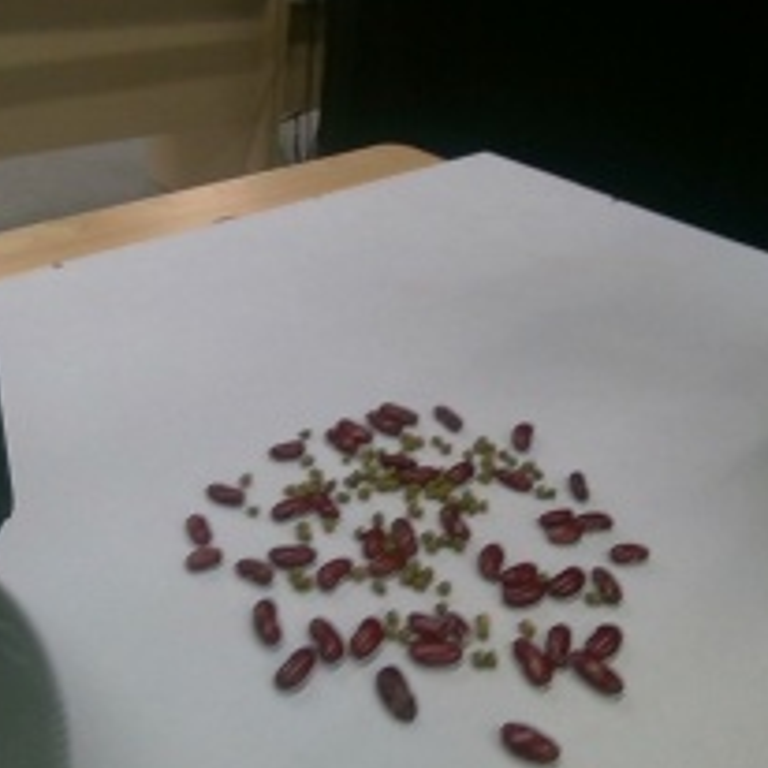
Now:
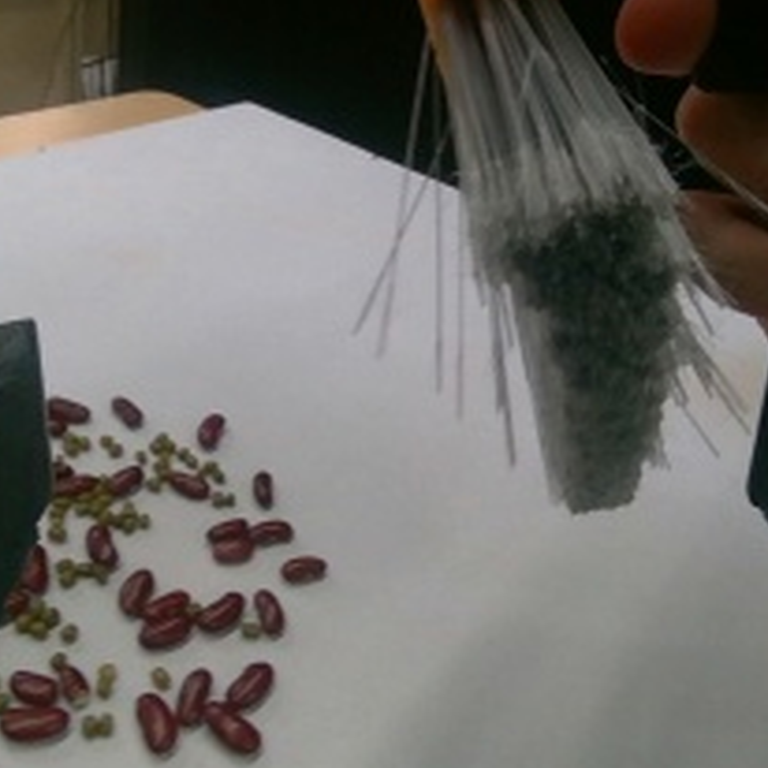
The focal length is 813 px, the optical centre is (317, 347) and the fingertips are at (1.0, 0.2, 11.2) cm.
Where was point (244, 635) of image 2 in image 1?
[588, 602]
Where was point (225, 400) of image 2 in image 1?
[531, 410]
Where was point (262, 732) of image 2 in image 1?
[622, 678]
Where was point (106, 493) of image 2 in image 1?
[447, 482]
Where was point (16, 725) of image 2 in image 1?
[422, 650]
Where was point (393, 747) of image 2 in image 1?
[739, 703]
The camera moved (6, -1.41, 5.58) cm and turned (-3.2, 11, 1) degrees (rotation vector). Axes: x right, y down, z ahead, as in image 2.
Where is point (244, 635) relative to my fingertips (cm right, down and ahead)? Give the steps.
In image 1: (588, 602)
Lens distortion: small
With the camera's turn undone = (588, 602) rotated by (3.2, -11, -1) degrees = (424, 540)
Shift in x = 424 − 244 = 180 px
Pixels from centre = 424 − 317 = 107 px
Depth = (focal length × move right − pixels from centre × move ahead) / shift = (813 × 6 − 107 × 5.58) / 180 = (4878 − 597.06) / 180 = 4280.94 / 180 = 23.8 cm
Right of the camera = (x − centre x) × depth / focal length = (244 − 317) × 23.8 / 813 = -2.1 cm
Down from the camera = (y − centre y) × depth / focal length = (635 − 347) × 23.8 / 813 = 8.4 cm
From the fingertips = (right, down, depth) − fingertips = (-2.1, 8.4, 23.8) − (1.0, 0.2, 11.2) = (-3.1, 8.2, 12.6) cm
Is that point where the fingertips would close? no
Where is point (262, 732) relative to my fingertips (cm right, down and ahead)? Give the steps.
In image 1: (622, 678)
Lens distortion: small
With the camera's turn undone = (622, 678) rotated by (3.2, -11, -1) degrees = (455, 607)
Shift in x = 455 − 262 = 193 px
Pixels from centre = 455 − 317 = 138 px
Depth = (focal length × move right − pixels from centre × move ahead) / shift = (813 × 6 − 138 × 5.58) / 193 = (4878 − 770.04) / 193 = 4107.96 / 193 = 21.3 cm
Right of the camera = (x − centre x) × depth / focal length = (262 − 317) × 21.3 / 813 = -1.4 cm
Down from the camera = (y − centre y) × depth / focal length = (732 − 347) × 21.3 / 813 = 10.1 cm
From the fingertips = (right, down, depth) − fingertips = (-1.4, 10.1, 21.3) − (1.0, 0.2, 11.2) = (-2.4, 9.9, 10.1) cm
Is that point where the fingertips would close? no
